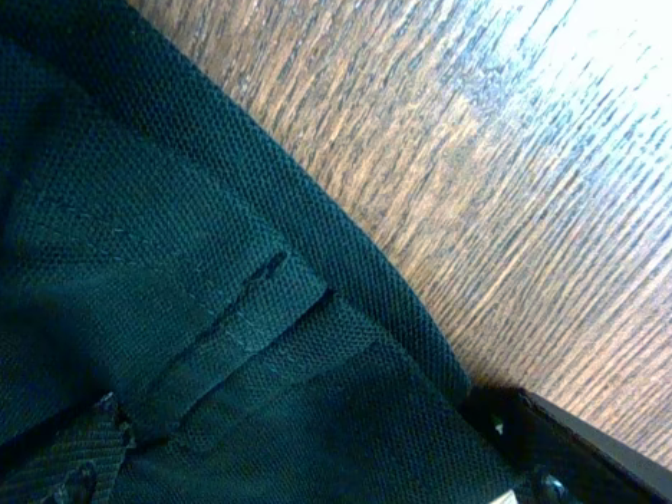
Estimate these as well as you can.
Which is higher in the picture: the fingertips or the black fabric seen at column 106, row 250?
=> The black fabric seen at column 106, row 250.
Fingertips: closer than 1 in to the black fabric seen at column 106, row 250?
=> No.
